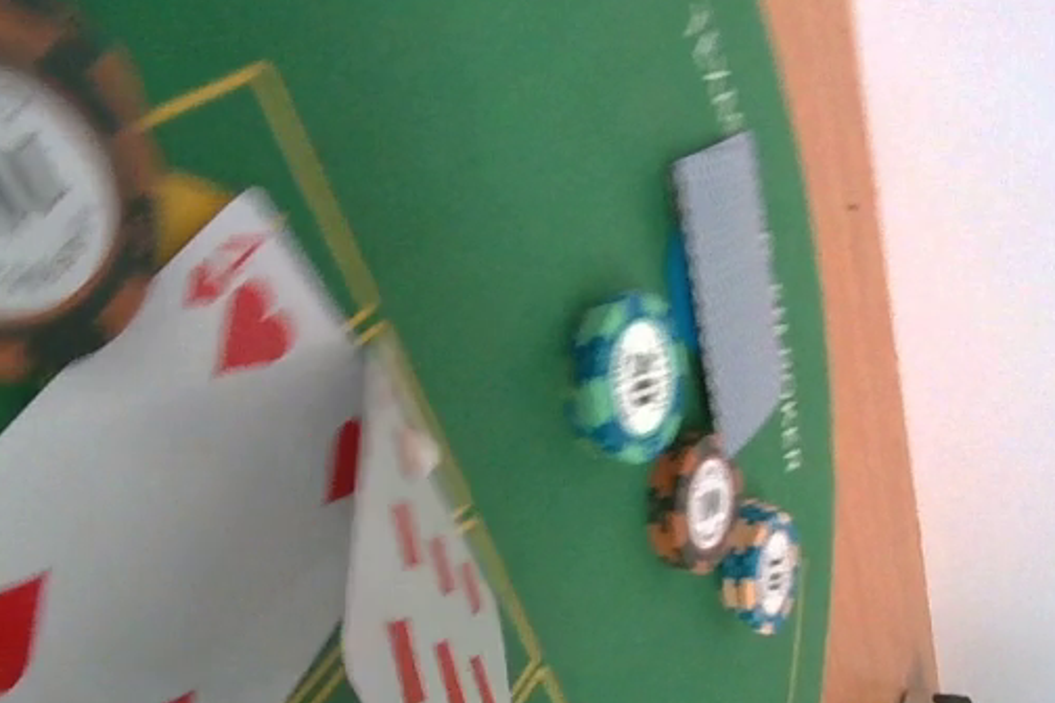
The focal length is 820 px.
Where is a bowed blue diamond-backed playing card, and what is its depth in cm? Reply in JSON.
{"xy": [719, 189], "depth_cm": 23.9}
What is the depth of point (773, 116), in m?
0.277
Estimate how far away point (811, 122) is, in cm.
30.9
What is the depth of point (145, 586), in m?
0.114
